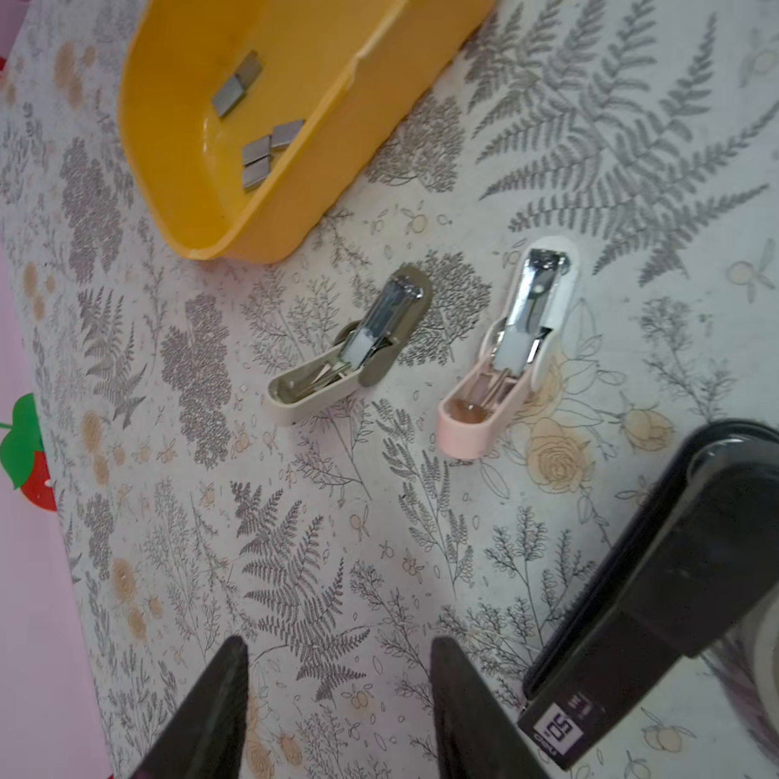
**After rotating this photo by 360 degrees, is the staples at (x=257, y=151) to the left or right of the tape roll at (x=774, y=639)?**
Left.

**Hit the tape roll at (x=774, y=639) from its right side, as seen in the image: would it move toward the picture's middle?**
Yes.

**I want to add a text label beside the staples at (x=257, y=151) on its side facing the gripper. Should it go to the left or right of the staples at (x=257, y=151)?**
Right.

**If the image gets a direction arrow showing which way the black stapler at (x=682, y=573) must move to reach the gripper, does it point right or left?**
Left.

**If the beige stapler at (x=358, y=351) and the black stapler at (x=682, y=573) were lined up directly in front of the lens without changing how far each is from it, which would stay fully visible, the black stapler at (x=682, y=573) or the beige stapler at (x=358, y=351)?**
The black stapler.

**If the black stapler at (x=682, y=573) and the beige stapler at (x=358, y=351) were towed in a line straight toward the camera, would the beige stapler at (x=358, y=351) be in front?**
No.

